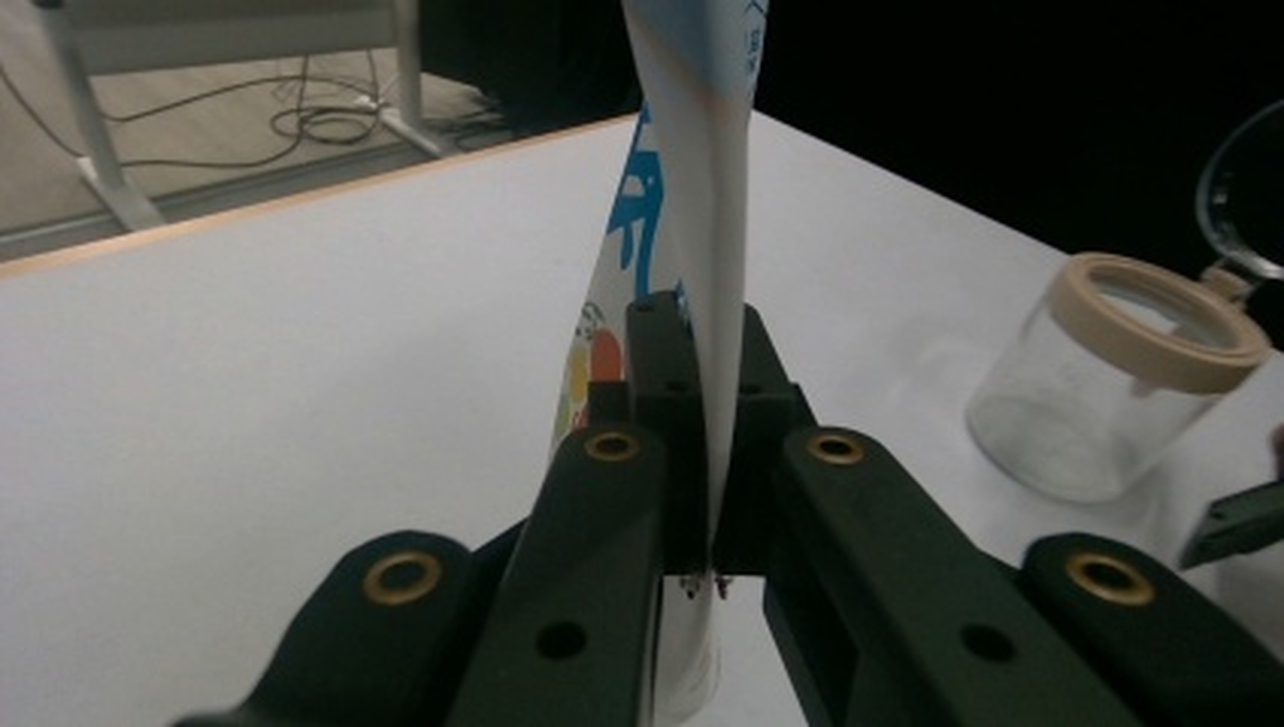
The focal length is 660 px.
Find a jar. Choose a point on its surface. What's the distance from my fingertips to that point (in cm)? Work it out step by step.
Where the fingertips would meet: at (700, 375), depth ≈ 11.2 cm
Jar: at (1100, 386), depth ≈ 27.3 cm
Forward = object depth - fingertip depth = 27.3 - 11.2 = 16.1 cm
Right of the fingertips ≈ 18.2 cm
Down from the fingertips ≈ 0.7 cm
Distance = √(forward² + right² + down²) = √(16.1² + 18.2² + 0.7²) = 24.3 cm
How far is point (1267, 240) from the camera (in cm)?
28.9
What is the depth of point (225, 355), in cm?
28.4
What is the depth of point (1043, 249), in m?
0.530
